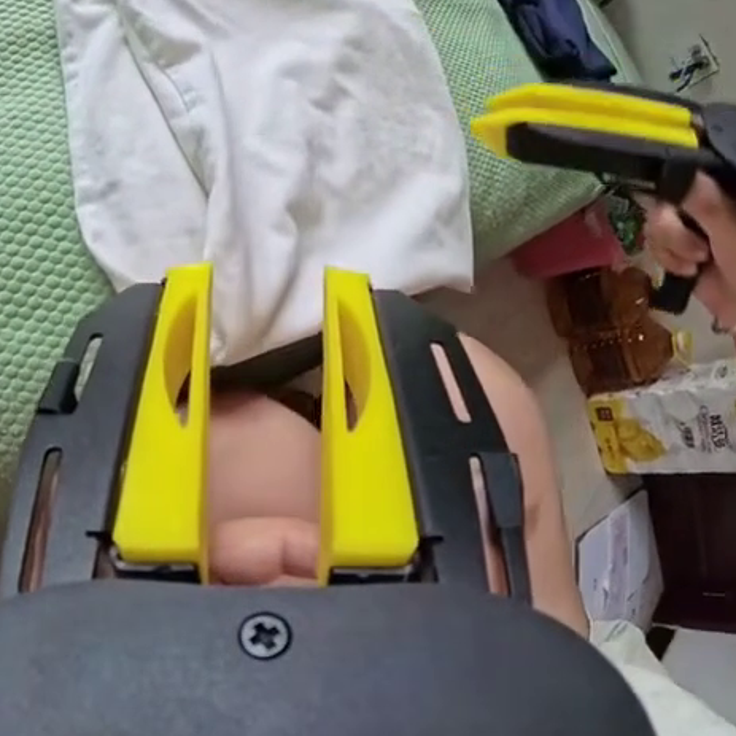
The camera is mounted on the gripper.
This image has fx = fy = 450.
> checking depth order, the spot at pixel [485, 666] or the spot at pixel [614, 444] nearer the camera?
spot at pixel [485, 666]
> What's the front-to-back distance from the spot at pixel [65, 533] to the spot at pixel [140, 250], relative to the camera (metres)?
0.162
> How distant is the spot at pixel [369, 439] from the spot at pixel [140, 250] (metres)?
0.201
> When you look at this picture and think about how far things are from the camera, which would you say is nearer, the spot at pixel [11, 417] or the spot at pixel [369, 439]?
spot at pixel [369, 439]
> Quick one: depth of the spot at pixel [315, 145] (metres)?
0.281
